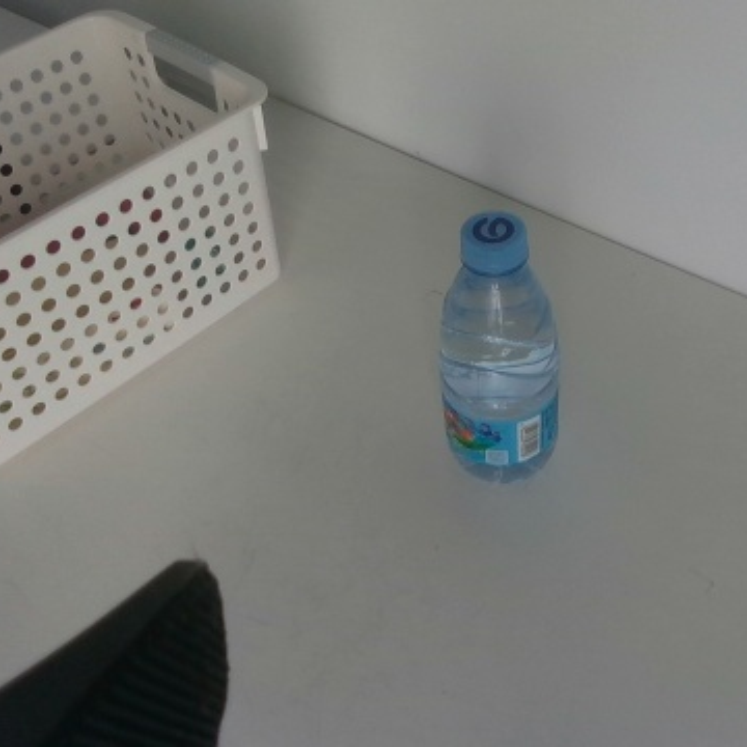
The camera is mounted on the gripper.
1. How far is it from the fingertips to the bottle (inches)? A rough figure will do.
roughly 14 in
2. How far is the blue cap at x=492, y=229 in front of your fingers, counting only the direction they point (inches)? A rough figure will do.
roughly 13 in
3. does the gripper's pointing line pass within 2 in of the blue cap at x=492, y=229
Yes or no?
yes
